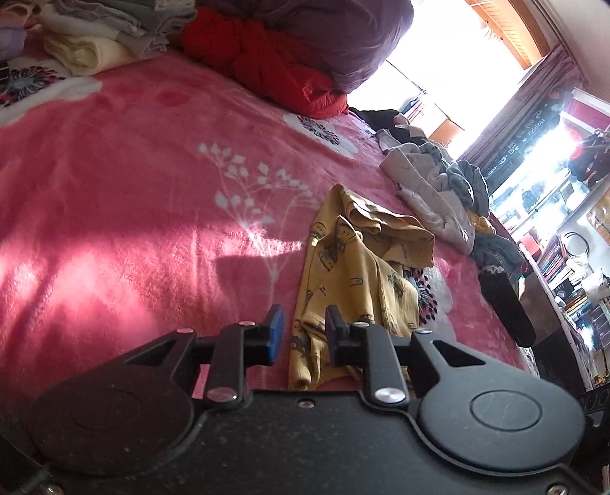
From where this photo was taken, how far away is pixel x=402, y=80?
Approximately 288 cm
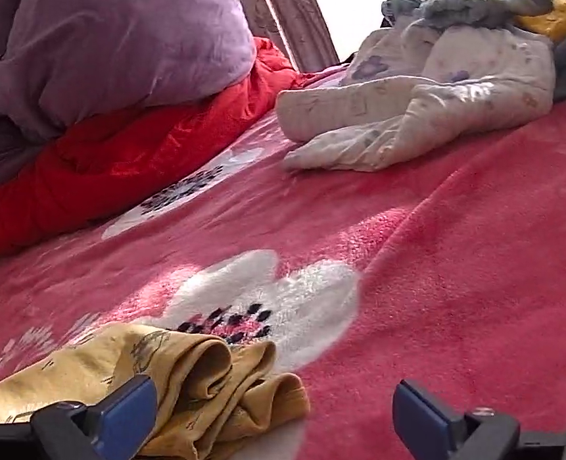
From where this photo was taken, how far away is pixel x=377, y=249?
Approximately 31 cm
